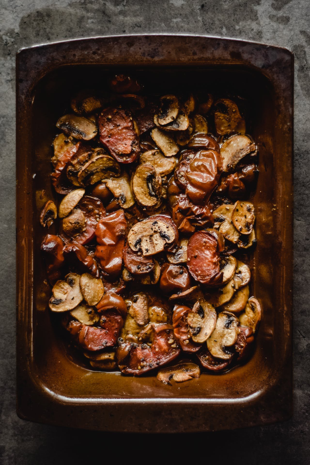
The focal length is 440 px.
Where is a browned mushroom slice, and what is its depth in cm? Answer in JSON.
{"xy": [152, 235], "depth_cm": 41.0}
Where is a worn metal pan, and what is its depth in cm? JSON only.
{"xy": [273, 252], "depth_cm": 37.6}
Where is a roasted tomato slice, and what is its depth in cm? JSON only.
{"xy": [111, 242], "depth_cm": 41.4}
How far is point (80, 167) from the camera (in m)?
0.413
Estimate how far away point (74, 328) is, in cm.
41.5
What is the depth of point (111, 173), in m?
0.418
